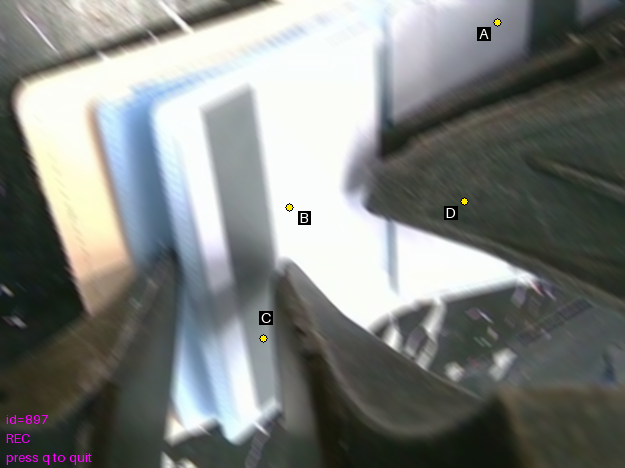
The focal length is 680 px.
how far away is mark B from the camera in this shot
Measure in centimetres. 15.0 cm
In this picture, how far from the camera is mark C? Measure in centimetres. 16.3 cm
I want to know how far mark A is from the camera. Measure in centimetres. 16.1 cm
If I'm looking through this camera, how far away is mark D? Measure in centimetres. 14.9 cm
